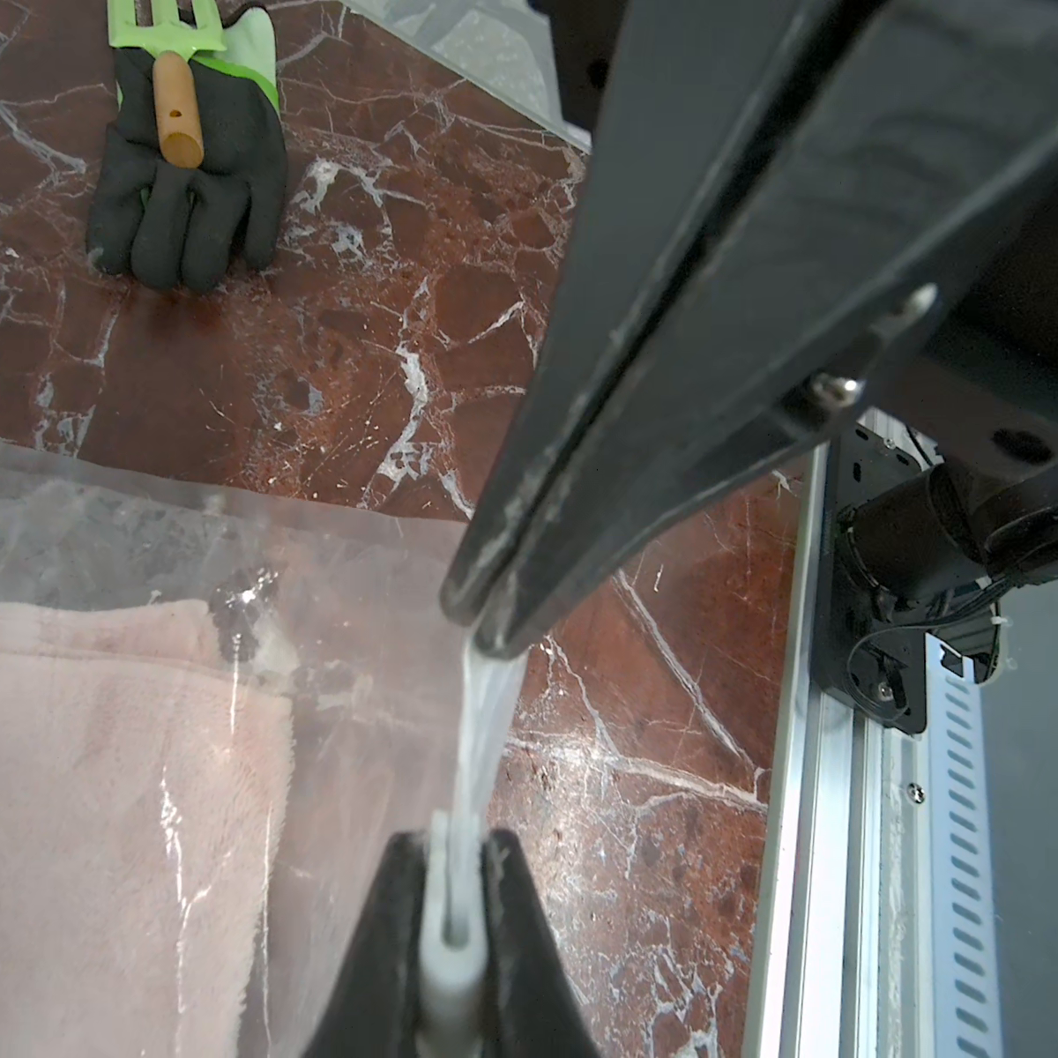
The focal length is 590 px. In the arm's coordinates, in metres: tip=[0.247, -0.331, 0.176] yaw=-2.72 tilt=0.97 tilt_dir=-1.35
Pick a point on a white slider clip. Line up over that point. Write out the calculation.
White slider clip: pixel (450, 972)
Where the gripper would land: (454, 859)
Error right in the picture ≈ -0.008 m
Error up in the picture ≈ -0.011 m
Picture right, in the arm's axes = (cos(yaw), sin(yaw)) = (cos(-2.72), sin(-2.72)) = (-0.912, -0.409)
Picture up, in the arm's axes = (-sin(yaw), cos(yaw)) = (0.409, -0.912)
Move = error right × picture right + error up × picture up = -0.008 × (-0.912, -0.409) + (-0.011) × (0.409, -0.912) = (0.003, 0.013) m
Goal = tip + move = (0.247, -0.331) + (0.003, 0.013) = (0.250, -0.318) m
Distance to move = √(0.003² + 0.013²) = 0.013 m
Already lined up (within 0.02 m)? 0.013 < 0.02, so yes
